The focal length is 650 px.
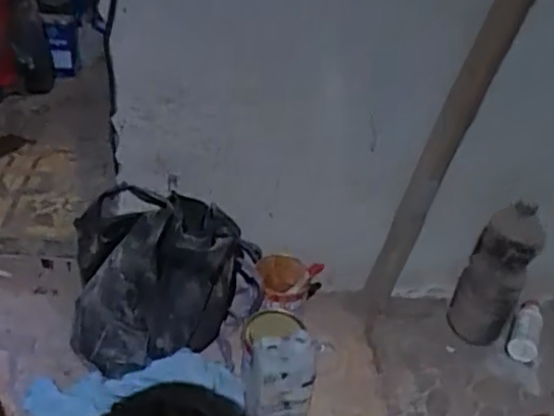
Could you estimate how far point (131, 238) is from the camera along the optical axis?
37.95 inches

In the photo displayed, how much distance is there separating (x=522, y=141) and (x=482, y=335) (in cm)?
37.9

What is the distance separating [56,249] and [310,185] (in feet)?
1.680

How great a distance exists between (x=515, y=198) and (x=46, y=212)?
96.4cm

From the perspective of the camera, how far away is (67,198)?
1.476m

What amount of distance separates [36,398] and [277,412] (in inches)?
15.53

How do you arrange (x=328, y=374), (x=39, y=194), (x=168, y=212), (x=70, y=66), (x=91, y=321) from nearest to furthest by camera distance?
1. (x=168, y=212)
2. (x=91, y=321)
3. (x=328, y=374)
4. (x=39, y=194)
5. (x=70, y=66)

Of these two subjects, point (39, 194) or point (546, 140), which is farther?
point (39, 194)

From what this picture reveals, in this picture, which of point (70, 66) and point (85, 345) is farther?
point (70, 66)

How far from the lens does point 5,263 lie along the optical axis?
1.219 m

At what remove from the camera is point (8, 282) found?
4.022 feet

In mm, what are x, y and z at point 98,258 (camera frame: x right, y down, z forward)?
(-279, 79, 1005)

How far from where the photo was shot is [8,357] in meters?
1.088

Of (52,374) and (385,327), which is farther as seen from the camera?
(385,327)

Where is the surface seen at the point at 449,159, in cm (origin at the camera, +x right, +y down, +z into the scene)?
(28.7, -8.0, 108.0)

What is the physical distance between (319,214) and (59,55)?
95.9 cm

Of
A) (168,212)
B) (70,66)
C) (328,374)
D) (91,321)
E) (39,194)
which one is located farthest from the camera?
(70,66)

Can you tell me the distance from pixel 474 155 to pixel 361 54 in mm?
338

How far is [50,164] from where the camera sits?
1.631 m

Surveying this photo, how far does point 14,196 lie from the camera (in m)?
1.448

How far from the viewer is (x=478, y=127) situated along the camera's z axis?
103.3 cm

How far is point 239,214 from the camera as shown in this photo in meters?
1.260

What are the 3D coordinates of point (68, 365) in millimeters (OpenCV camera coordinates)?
(-359, 271, 1107)
